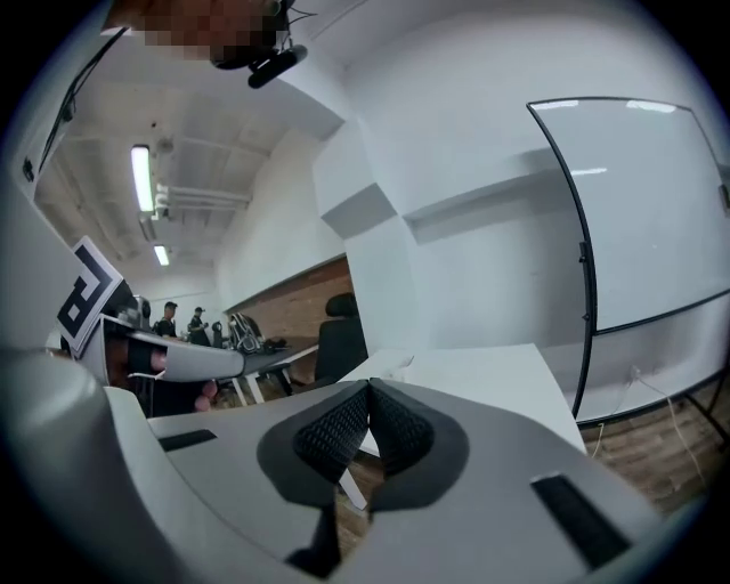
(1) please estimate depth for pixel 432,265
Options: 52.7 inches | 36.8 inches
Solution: 36.8 inches
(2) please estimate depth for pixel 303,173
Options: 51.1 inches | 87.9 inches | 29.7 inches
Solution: 51.1 inches
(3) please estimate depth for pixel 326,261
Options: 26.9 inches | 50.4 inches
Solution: 50.4 inches
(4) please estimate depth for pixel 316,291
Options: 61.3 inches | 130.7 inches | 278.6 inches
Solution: 61.3 inches
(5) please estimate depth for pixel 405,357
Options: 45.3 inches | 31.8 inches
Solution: 31.8 inches
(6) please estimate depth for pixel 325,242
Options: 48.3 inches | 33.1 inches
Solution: 48.3 inches
